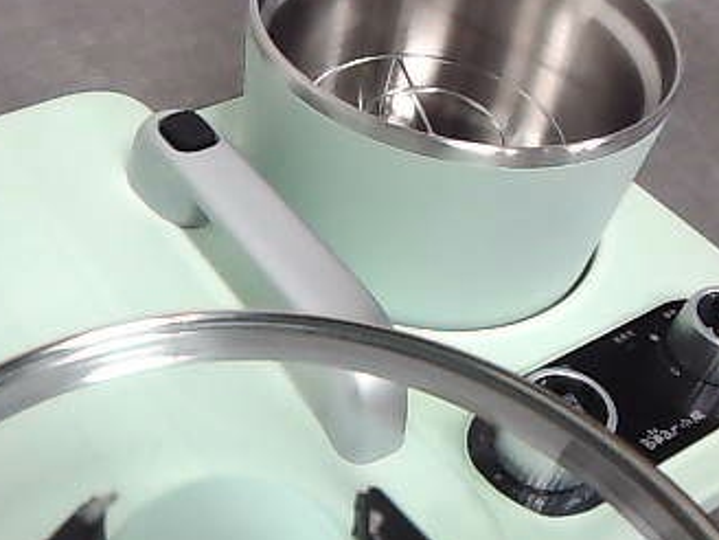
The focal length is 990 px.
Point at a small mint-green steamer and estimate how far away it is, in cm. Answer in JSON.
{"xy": [461, 82], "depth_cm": 43.4}
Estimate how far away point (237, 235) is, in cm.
30.8
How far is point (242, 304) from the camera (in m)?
0.332
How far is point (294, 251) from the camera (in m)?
0.299
